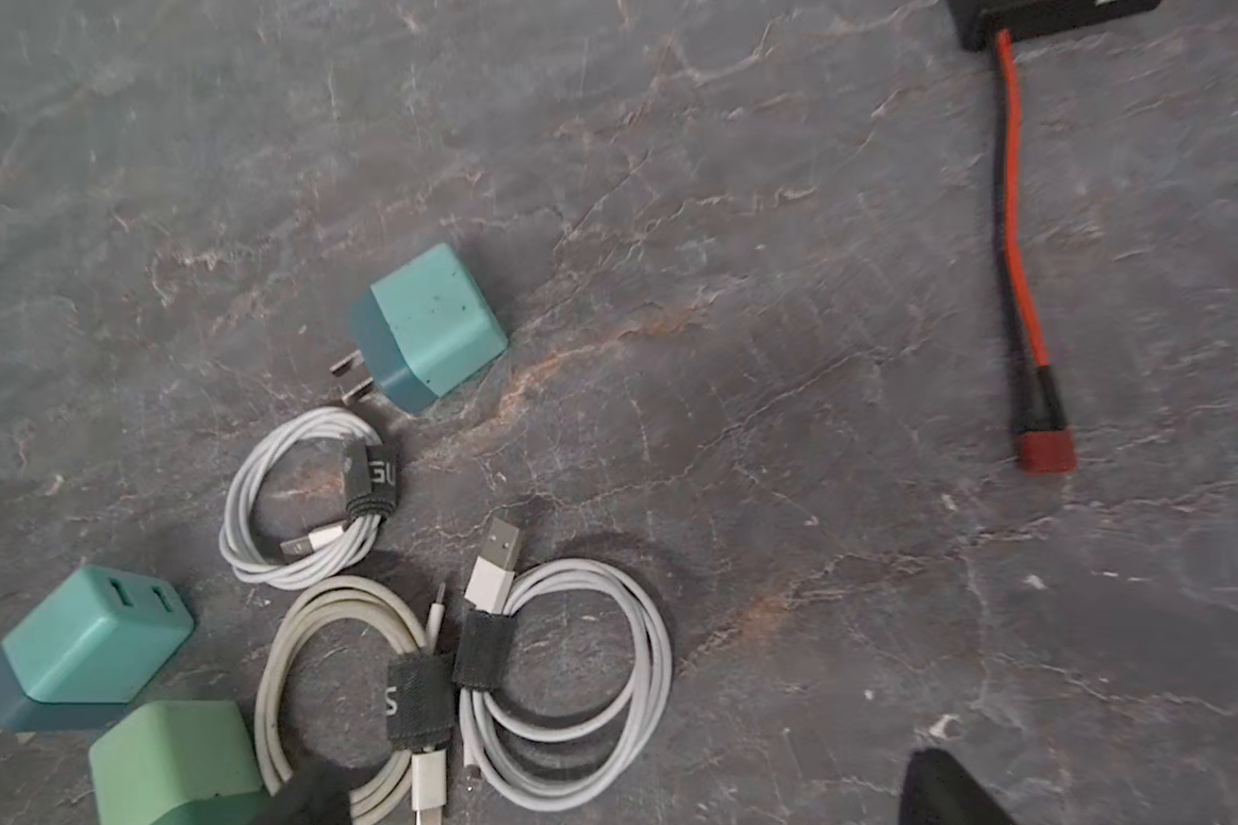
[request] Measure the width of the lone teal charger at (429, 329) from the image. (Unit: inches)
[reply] roughly 1.9 in
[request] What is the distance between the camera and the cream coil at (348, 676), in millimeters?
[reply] roughly 244 mm
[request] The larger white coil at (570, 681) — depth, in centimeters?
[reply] roughly 22.7 cm
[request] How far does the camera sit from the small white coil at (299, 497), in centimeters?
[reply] roughly 27.1 cm
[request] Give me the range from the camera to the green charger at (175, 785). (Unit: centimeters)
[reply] roughly 20.6 cm
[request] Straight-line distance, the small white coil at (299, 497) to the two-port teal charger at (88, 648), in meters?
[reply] roughly 0.076 m
